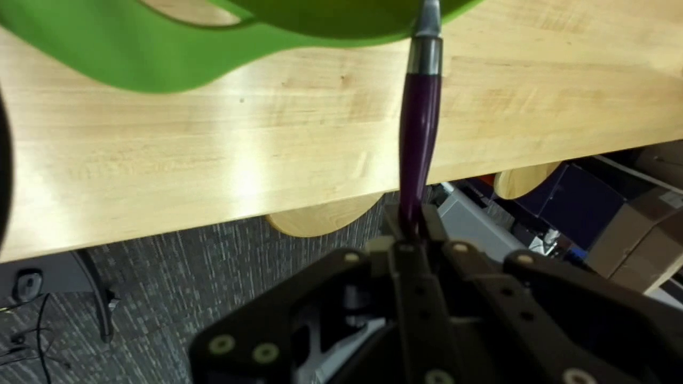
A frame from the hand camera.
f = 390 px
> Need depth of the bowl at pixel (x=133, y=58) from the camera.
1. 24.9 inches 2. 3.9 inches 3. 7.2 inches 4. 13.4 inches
3.
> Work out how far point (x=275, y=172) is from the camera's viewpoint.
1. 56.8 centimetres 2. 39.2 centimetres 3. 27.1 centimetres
3.
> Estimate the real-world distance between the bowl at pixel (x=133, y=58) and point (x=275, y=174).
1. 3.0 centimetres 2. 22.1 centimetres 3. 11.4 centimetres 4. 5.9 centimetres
3.
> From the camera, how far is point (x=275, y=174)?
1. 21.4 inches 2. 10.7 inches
2.
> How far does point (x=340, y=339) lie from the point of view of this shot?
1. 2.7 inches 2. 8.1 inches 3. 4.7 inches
3.
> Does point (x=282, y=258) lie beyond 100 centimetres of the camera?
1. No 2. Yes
2.
